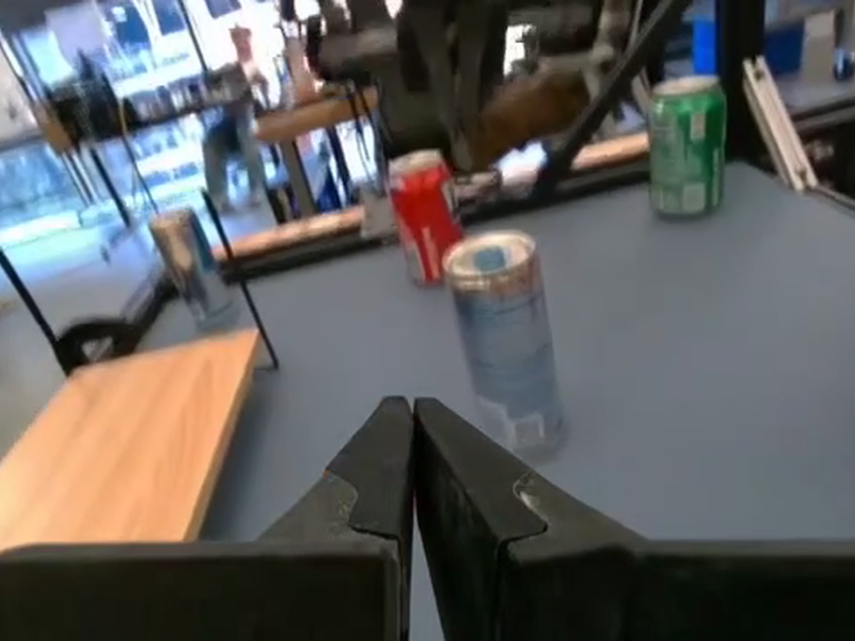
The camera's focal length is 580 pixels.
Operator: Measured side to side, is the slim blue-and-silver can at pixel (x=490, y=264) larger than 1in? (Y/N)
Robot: Y.
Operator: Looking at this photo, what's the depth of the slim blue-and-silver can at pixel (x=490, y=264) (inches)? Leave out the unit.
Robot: 12.4
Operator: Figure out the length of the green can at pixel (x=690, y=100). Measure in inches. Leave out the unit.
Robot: 5.1
